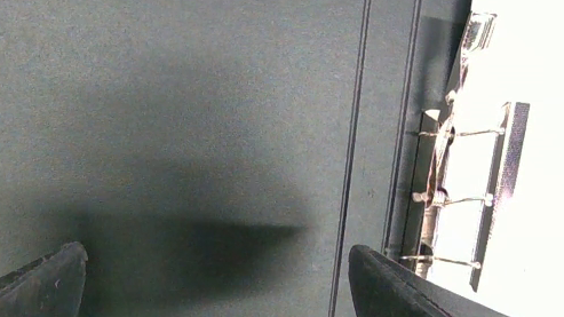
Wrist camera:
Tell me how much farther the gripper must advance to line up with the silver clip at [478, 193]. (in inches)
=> Estimated 1.0 inches.
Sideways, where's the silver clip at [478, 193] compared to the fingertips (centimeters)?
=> About 9.5 centimeters right, I think.
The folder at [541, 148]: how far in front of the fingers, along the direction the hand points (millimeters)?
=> 51 millimeters forward.
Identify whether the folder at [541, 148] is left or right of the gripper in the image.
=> The folder at [541, 148]? right.
